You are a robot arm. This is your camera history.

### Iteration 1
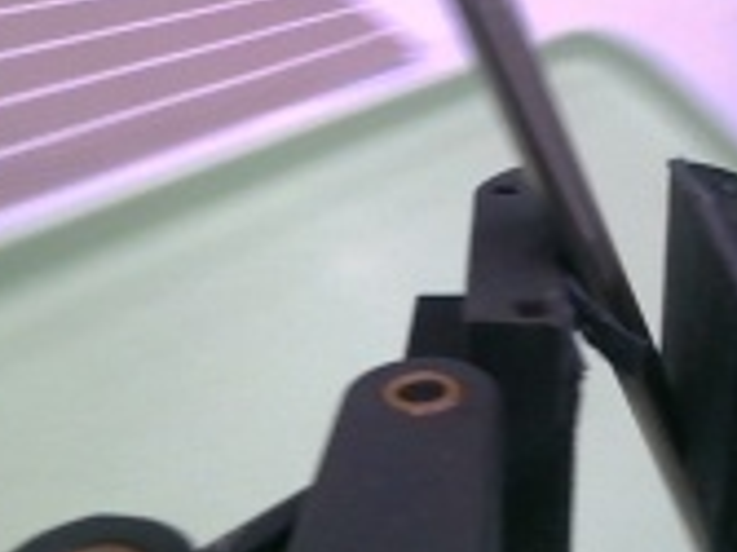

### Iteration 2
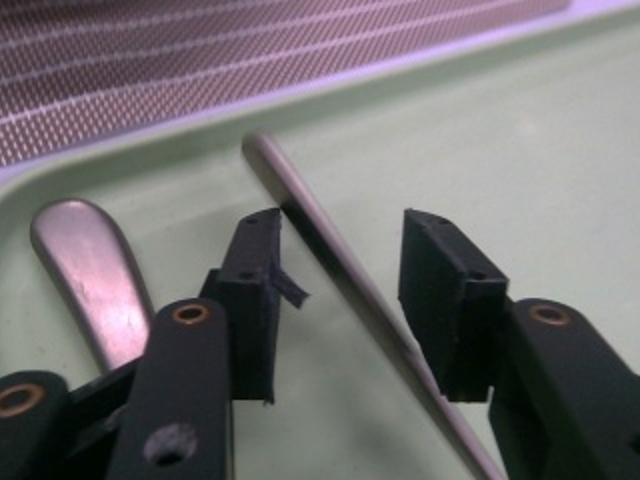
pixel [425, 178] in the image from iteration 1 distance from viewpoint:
10.4 in
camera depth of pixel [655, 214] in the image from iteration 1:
12.1 in
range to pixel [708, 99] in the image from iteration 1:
15.5 in
